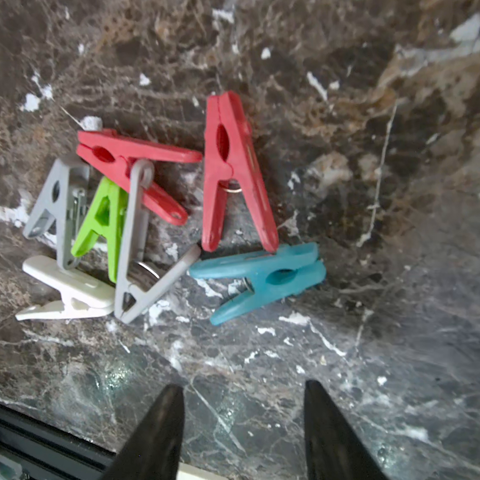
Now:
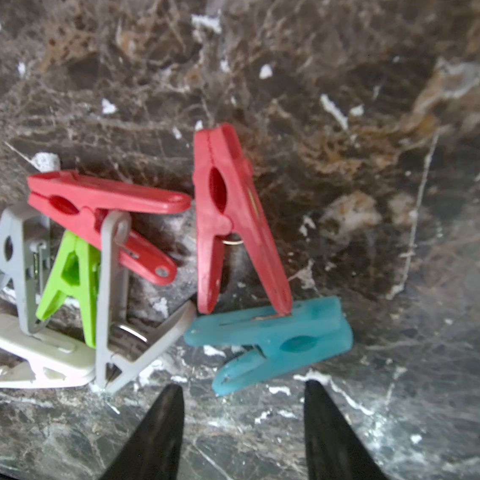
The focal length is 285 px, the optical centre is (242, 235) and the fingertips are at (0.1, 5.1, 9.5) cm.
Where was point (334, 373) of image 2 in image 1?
[312, 314]
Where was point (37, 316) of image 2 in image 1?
[71, 253]
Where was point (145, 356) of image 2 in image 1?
[156, 287]
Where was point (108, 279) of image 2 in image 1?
[132, 216]
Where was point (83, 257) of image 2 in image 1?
[113, 202]
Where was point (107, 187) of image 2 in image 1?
[138, 141]
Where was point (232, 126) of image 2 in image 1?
[238, 95]
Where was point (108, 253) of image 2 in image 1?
[135, 193]
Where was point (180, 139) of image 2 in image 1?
[197, 106]
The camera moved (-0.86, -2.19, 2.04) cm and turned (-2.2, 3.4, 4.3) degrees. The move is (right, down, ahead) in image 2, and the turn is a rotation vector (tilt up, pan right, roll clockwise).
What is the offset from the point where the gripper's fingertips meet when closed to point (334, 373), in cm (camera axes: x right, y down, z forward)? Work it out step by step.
In image 1: (312, 314)
Lens distortion: small
With the camera's turn undone = (312, 314) rotated by (2.2, -3.4, -4.3) degrees = (299, 297)
Parallax in y = 297 - 373 = -76 px
Pixels from centre = 297 - 235 = 62 px
Depth = (focal length · move down - pixels from centre · move ahead) / parallax = (285 · (-2.19) - 62 · 2.04) / (-76) = (-624.15 - 126.48) / (-76) = -750.63 / (-76) = 9.9 cm
Right of the camera ≈ 3.2 cm
Down from the camera ≈ 4.4 cm
From the fingertips = (right, down, depth) - fingertips = (3.2, 4.4, 9.9) - (0.1, 5.1, 9.5) = (3.1, -0.7, 0.4) cm
Between the fingers? maybe
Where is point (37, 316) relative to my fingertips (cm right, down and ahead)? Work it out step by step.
In image 1: (71, 253)
Lens distortion: small, but non-square pixels can throw off triangulation
Depth ≈ 11.9 cm
Right of the camera ≈ -8.6 cm
Down from the camera ≈ 3.2 cm
From the fingertips = (right, down, depth) - fingertips = (-8.6, 3.2, 11.9) - (0.1, 5.1, 9.5) = (-8.7, -1.9, 2.4) cm
Between the fingers? no
